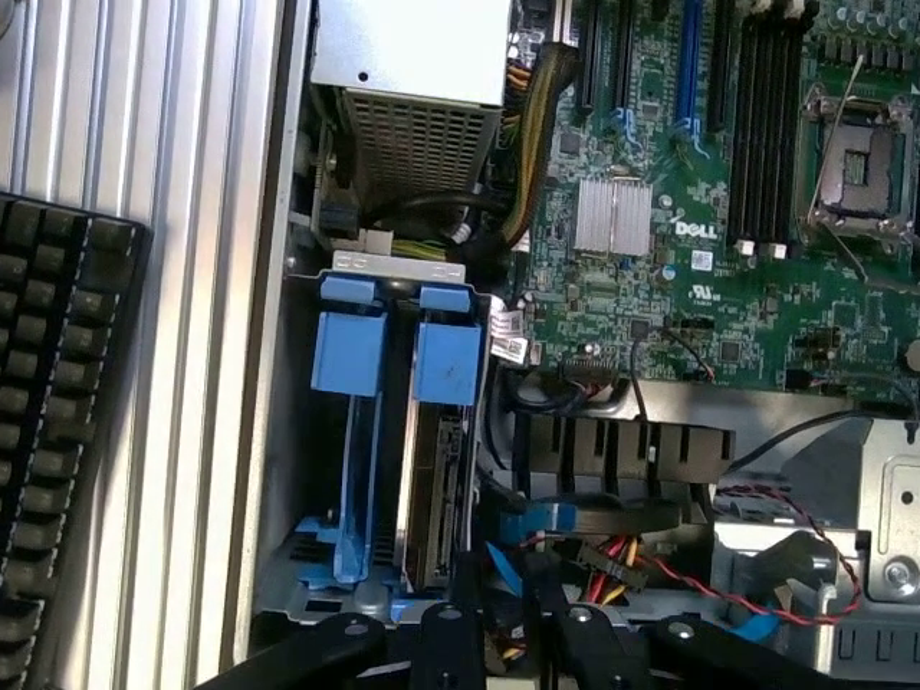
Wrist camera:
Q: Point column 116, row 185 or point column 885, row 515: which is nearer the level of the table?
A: point column 116, row 185
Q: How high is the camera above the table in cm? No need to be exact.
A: 35
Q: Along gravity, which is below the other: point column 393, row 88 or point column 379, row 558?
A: point column 379, row 558
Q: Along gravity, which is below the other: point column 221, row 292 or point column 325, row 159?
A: point column 221, row 292
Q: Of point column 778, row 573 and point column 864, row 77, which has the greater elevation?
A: point column 778, row 573
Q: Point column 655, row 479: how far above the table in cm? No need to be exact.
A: 11
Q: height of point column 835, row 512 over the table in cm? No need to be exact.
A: 10
